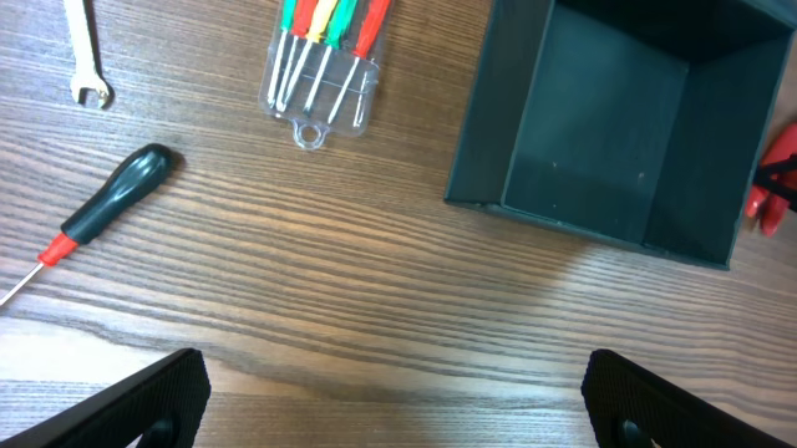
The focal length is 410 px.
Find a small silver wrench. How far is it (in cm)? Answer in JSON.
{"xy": [87, 80], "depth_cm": 24.1}
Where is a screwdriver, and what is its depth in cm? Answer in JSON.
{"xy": [142, 172], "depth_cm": 24.0}
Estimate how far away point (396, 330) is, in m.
0.31
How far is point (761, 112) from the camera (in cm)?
29.1
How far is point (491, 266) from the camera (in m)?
0.33
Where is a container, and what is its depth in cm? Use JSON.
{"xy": [624, 93], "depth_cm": 34.3}
